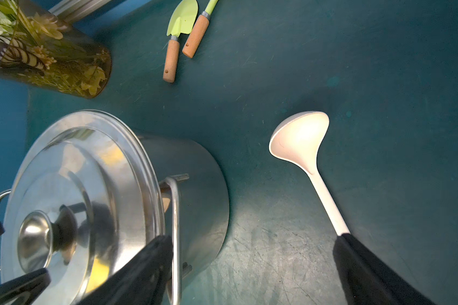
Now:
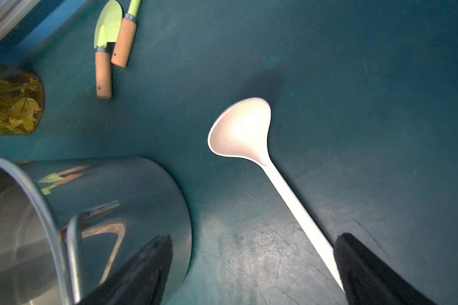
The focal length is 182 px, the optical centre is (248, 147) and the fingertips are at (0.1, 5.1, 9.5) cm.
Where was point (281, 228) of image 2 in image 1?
[316, 235]
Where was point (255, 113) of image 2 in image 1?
[314, 125]
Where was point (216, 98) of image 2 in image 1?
[273, 103]
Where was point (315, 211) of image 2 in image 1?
[353, 227]
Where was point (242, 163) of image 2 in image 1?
[288, 167]
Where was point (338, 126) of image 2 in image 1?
[390, 153]
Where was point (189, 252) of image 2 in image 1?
[223, 237]
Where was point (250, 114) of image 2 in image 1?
[310, 125]
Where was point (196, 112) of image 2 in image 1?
[251, 112]
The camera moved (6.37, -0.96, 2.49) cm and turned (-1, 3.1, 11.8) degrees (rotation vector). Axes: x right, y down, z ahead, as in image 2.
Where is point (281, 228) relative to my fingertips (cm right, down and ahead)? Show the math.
In image 1: (316, 235)
Lens distortion: small
Without the rotation = (316, 235) rotated by (1, -3.1, -11.8) degrees = (320, 215)
Shift in x = 320 - 281 = 39 px
Pixels from centre = 320 - 248 = 72 px
Depth = (focal length * move right - pixels from centre * move ahead) / shift = (182 * 6.37 - 72 * 2.49) / 39 = (1159.34 - 179.28) / 39 = 980.06 / 39 = 25.1 cm
Right of the camera ~ 4.7 cm
Down from the camera ~ 10.5 cm
From the fingertips = (right, down, depth) - fingertips = (4.7, 10.5, 25.1) - (0.1, 5.1, 9.5) = (4.6, 5.4, 15.6) cm
Between the fingers? no
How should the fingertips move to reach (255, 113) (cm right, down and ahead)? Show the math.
In image 1: (314, 125)
Lens distortion: small
Without the rotation = (314, 125) rotated by (1, -3.1, -11.8) degrees = (297, 110)
Shift in x = 297 - 255 = 42 px
Pixels from centre = 297 - 248 = 49 px
Depth = (focal length * move right - pixels from centre * move ahead) / shift = (182 * 6.37 - 49 * 2.49) / 42 = (1159.34 - 122.01) / 42 = 1037.33 / 42 = 24.7 cm
Right of the camera ~ 1.0 cm
Down from the camera ~ -4.3 cm
From the fingertips = (right, down, depth) - fingertips = (1.0, -4.3, 24.7) - (0.1, 5.1, 9.5) = (0.9, -9.4, 15.2) cm
Between the fingers? no
